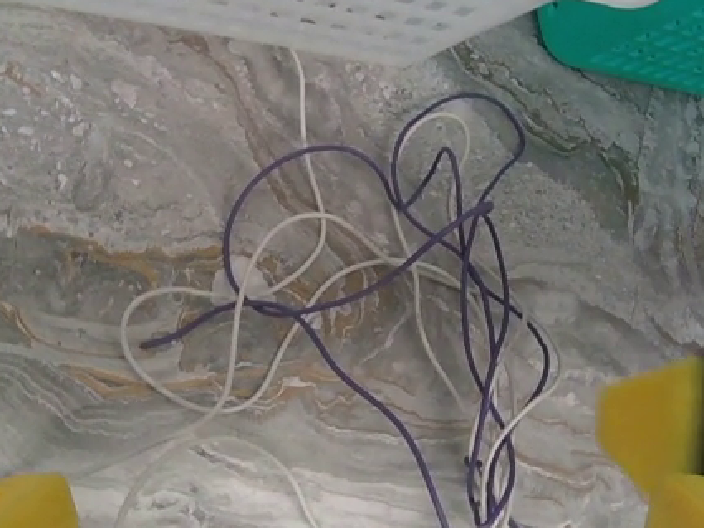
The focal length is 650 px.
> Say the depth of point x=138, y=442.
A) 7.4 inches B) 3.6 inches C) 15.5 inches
A
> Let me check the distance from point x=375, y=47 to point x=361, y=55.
0.4 inches.
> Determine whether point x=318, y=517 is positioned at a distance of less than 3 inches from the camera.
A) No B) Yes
A
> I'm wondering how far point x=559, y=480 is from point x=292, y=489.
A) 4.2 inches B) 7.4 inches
A
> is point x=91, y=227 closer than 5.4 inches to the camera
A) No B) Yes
A
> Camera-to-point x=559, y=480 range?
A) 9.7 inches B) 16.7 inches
A
